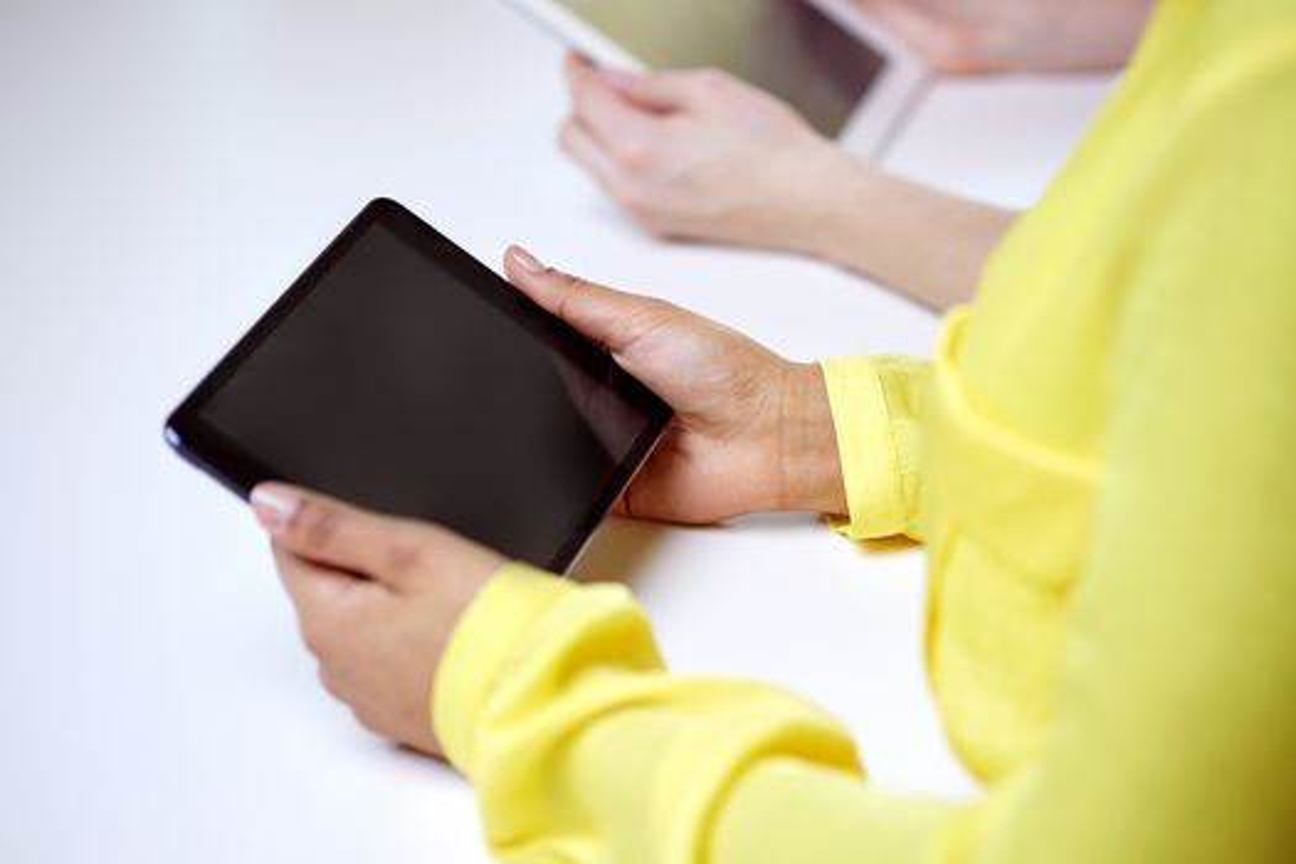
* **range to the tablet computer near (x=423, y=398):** 92.2 cm
